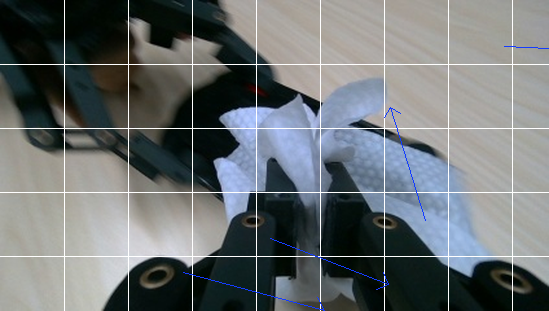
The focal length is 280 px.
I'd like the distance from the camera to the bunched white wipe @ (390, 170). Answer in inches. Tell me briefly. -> Maybe 4.0 inches.
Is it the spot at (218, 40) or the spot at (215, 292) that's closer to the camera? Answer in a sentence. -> The spot at (215, 292) is nearer the lens.
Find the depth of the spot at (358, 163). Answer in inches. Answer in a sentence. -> The depth is 4.3 inches.
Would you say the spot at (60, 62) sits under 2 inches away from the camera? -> No
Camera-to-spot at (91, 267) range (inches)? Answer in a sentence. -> The depth is 5.5 inches.
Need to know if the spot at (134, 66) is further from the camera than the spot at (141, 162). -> Yes
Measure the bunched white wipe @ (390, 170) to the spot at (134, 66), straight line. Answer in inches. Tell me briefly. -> Best guess: 7.2 inches.
